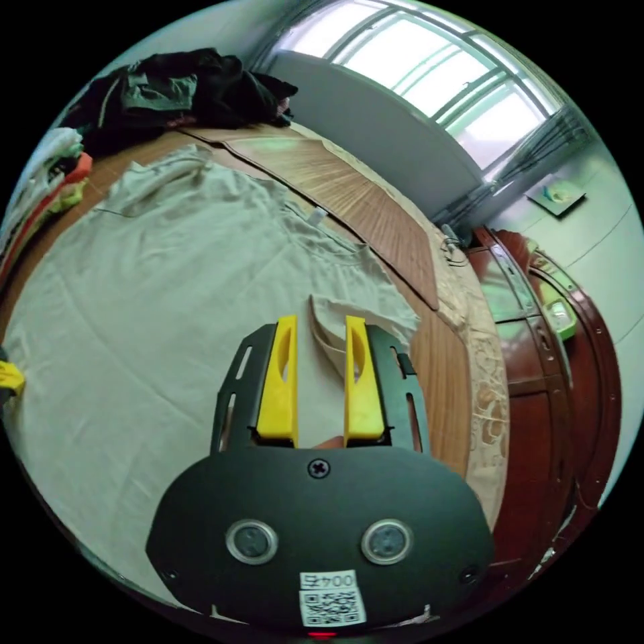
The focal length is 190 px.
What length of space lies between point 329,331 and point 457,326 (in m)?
0.53

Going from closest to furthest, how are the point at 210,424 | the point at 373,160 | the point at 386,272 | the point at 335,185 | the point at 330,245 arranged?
the point at 210,424 → the point at 330,245 → the point at 386,272 → the point at 335,185 → the point at 373,160

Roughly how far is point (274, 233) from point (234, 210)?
0.271ft

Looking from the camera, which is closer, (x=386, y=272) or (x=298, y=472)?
(x=298, y=472)

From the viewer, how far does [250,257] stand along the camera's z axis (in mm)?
241

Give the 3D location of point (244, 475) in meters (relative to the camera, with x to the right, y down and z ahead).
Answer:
(-0.023, 0.043, 0.041)

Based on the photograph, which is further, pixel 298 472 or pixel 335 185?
pixel 335 185

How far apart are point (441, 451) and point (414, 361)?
206 millimetres

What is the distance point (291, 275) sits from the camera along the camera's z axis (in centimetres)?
26.5

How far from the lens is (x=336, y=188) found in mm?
485

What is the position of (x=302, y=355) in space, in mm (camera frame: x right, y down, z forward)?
(-28, 35, 227)

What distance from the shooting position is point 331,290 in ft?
0.96

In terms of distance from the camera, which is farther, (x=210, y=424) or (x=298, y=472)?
(x=210, y=424)

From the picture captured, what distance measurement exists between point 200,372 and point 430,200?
2042 millimetres

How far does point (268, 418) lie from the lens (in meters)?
0.06

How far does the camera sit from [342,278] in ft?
1.05

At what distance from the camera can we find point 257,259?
245 mm

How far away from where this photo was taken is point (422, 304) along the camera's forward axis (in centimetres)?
46.3

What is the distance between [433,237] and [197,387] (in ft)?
3.89

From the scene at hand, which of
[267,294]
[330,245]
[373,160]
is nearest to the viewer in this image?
[267,294]

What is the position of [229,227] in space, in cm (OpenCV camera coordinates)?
(-14.5, -15.0, 24.0)

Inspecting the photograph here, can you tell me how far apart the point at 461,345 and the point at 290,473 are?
2.142 ft

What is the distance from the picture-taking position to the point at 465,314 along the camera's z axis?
59.9 cm
